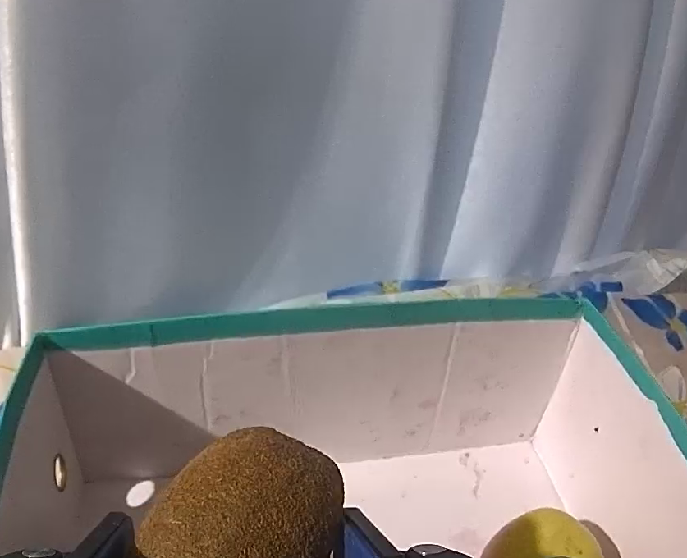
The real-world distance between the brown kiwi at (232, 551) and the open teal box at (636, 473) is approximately 23.6 centimeters.
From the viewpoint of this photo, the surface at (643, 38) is 43.4 centimeters away.
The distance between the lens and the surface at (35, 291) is 38.7 centimeters.
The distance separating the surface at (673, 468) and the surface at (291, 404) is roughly 19.5 centimeters.
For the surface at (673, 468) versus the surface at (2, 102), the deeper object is the surface at (2, 102).
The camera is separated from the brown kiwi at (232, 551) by 11.2 centimeters.
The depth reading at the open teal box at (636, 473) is 27.1 centimeters.
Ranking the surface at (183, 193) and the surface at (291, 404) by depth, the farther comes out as the surface at (183, 193).
